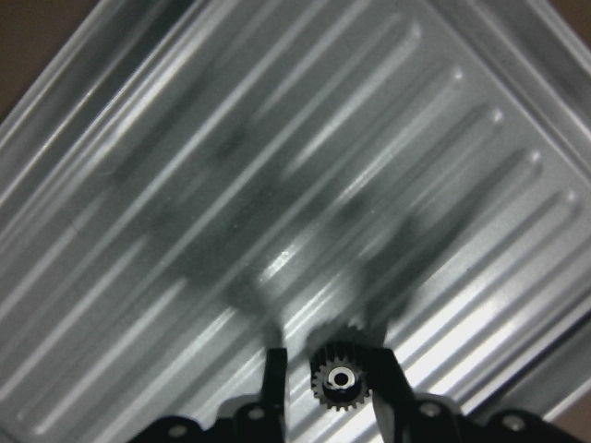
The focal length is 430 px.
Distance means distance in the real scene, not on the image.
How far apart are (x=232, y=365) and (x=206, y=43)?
0.111 meters

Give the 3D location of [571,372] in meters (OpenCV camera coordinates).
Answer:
(0.094, 0.054, 0.148)

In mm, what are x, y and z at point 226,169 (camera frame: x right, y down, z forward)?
(-25, -16, 142)

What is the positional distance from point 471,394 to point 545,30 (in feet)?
0.406

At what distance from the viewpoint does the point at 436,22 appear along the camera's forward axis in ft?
0.433

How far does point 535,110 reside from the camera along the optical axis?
5.34 inches

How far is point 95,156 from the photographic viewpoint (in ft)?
0.469

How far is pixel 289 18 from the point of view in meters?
0.133

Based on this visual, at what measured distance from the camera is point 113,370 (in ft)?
0.514

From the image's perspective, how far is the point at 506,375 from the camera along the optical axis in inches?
6.02

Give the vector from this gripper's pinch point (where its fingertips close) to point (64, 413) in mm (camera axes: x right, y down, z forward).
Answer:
(-100, 14, 1)

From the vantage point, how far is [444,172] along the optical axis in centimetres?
14.1

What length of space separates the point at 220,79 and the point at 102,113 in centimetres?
4.0

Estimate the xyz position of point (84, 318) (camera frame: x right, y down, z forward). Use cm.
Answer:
(-7.8, 3.6, 15.3)

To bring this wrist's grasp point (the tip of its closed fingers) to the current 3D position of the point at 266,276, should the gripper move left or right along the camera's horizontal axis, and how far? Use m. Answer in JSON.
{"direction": "left", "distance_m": 0.023}

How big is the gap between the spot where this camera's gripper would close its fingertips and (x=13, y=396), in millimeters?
120

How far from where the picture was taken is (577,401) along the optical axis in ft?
0.500

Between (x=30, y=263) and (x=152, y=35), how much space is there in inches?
3.54

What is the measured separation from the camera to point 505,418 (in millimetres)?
107

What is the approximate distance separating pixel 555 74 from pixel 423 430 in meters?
0.112

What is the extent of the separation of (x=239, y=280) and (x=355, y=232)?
0.044 meters
